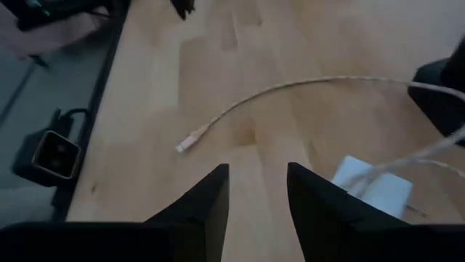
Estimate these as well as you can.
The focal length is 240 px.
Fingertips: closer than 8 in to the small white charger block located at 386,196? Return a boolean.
true

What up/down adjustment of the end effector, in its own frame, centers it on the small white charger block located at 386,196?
down: 1.2 in

